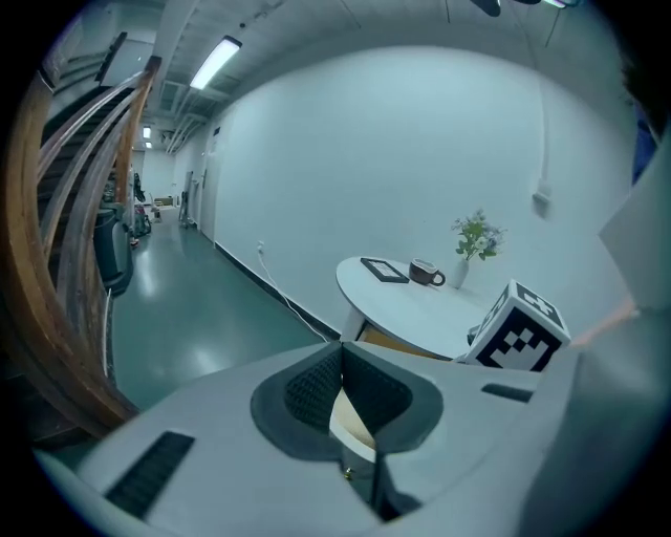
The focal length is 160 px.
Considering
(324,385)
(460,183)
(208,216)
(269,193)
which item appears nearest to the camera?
(324,385)

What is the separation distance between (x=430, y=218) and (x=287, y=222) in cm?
95.1

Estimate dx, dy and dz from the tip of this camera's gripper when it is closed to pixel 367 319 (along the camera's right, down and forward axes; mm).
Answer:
(44, 44, 173)

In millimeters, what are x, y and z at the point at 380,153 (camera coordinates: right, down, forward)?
(220, -612, 734)

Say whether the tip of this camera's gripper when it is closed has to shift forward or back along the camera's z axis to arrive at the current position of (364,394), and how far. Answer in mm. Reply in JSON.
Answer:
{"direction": "back", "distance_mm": 30}

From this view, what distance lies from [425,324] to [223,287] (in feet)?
5.330

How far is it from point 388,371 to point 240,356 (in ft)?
3.535

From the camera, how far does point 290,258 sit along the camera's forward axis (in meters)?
1.194

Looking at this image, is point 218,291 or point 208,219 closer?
point 218,291

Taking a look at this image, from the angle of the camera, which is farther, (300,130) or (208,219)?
(208,219)

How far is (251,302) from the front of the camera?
4.107 ft

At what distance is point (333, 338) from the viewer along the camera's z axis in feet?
3.682

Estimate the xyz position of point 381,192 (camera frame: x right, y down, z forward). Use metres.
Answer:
(0.222, -0.395, 0.780)

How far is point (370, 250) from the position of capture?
2.854ft

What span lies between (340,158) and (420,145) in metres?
0.463

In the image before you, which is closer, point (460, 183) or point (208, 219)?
point (460, 183)

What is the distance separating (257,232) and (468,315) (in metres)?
1.575

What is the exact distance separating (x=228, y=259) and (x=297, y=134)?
1633 millimetres

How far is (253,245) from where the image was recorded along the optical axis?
1.430 m

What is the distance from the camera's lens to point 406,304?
0.359 metres

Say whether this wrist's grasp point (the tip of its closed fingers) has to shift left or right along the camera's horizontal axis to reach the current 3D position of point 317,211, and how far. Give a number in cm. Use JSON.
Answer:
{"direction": "left", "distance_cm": 15.2}

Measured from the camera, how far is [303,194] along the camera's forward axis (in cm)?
102.7

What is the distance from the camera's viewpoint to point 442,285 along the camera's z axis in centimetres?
57.1

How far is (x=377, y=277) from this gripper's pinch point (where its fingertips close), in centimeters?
37.4

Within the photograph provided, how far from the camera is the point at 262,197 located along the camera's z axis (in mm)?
1250

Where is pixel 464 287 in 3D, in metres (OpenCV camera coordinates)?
(0.603, 0.101, 0.641)

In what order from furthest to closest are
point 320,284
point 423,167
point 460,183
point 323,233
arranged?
point 320,284 > point 323,233 > point 423,167 > point 460,183
